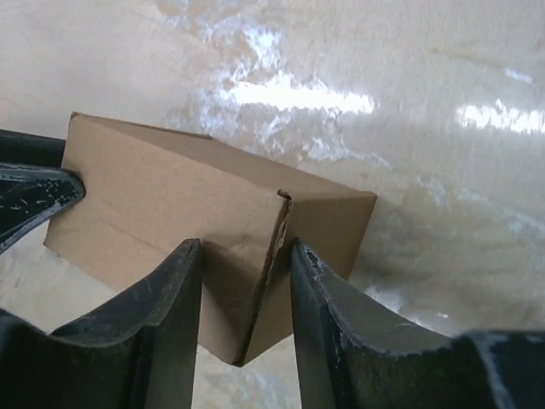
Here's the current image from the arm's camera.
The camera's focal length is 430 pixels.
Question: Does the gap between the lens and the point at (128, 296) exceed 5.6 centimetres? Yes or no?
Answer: Yes

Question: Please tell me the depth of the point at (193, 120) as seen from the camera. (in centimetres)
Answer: 27 centimetres

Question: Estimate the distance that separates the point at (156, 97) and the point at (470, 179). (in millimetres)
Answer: 198 millimetres

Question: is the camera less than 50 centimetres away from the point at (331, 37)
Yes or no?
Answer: Yes

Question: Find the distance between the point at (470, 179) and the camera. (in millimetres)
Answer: 199 millimetres

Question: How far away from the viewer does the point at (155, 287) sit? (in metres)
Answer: 0.10 metres

